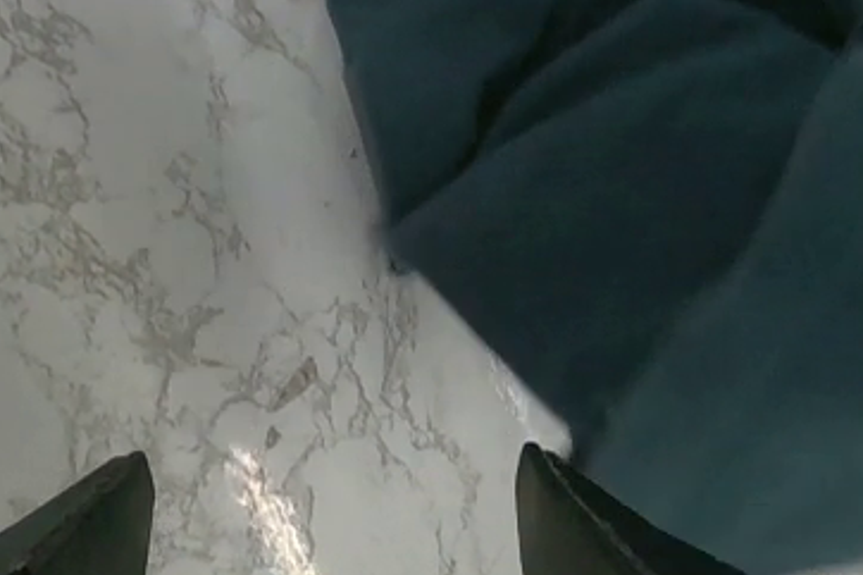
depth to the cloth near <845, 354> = 0.186 meters
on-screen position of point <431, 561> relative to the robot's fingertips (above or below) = below
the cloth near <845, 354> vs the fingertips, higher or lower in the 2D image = higher
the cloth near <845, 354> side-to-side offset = 0.103 meters right
